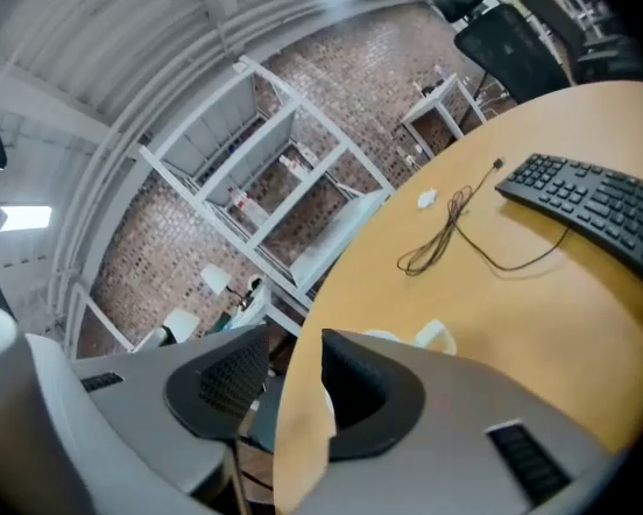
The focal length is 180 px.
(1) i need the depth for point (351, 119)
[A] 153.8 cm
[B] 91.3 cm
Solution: A
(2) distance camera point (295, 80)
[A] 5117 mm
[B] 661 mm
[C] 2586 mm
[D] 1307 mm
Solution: D
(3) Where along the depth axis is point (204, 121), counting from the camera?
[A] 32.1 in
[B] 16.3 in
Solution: A
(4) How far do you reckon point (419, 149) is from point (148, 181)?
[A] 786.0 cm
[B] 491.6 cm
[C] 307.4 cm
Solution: C
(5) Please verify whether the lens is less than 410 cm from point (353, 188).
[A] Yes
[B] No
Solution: A
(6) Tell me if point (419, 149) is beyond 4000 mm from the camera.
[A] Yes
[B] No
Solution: B
